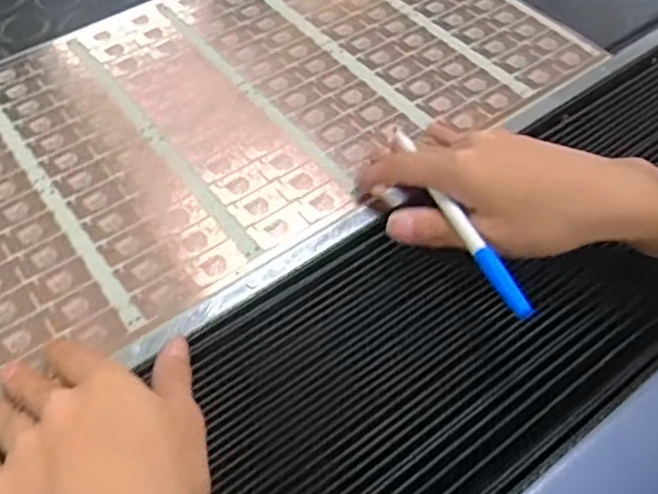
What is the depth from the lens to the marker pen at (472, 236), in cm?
41.0
